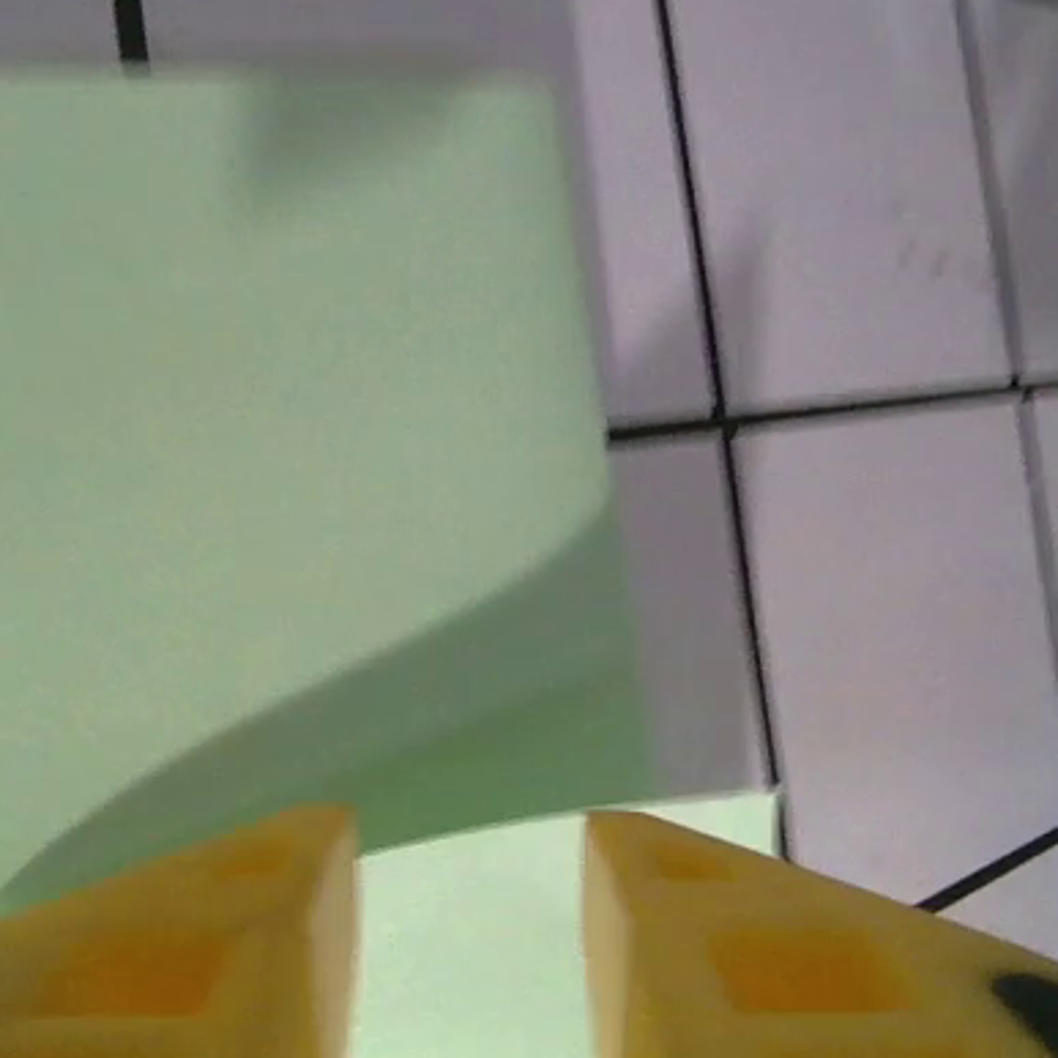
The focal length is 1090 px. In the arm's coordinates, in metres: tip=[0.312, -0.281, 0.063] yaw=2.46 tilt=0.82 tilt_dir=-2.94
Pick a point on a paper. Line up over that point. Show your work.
Paper: pixel (239, 436)
Going straight down, the gripper lands at: (222, 784)
Error right in the picture ~ 0.000 m
Error up in the picture ~ 0.045 m
Picture right, in the arm's axes = (cos(yaw), sin(yaw)) = (cos(2.46), sin(2.46)) = (-0.777, 0.630)
Picture up, in the arm's axes = (-sin(yaw), cos(yaw)) = (-0.630, -0.777)
Move = error right * picture right + error up * picture up = 0.000 * (-0.777, 0.630) + 0.045 * (-0.630, -0.777) = (-0.028, -0.035) m
Target = tip + move = (0.312, -0.281) + (-0.028, -0.035) = (0.284, -0.316) m
Distance to move = sqrt((-0.028)**2 + (-0.035)**2) = 0.045 m
Lined up before the move (within 0.02 m)? 0.045 >= 0.02, so no
